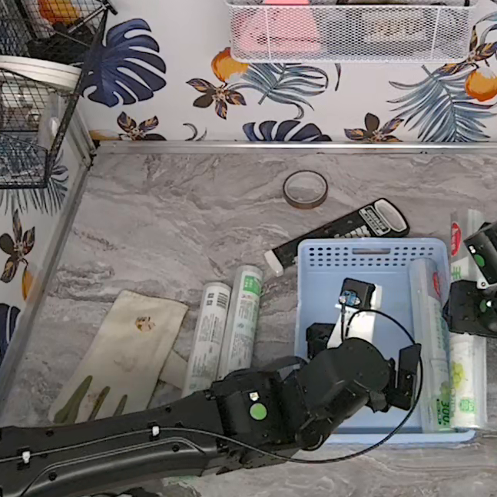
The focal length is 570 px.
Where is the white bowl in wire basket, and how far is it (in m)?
(8, 76), 0.794 m
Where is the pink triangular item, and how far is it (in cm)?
(286, 24), 88.6 cm
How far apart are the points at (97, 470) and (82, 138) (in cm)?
91.7
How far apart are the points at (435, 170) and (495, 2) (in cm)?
34.7
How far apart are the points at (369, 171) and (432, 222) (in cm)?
17.8
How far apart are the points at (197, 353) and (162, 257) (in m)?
0.239
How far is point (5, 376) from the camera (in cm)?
96.4
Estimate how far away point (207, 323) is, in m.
0.925
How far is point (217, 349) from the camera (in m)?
0.909
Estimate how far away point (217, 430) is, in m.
0.500
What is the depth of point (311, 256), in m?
1.004
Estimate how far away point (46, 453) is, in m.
0.441
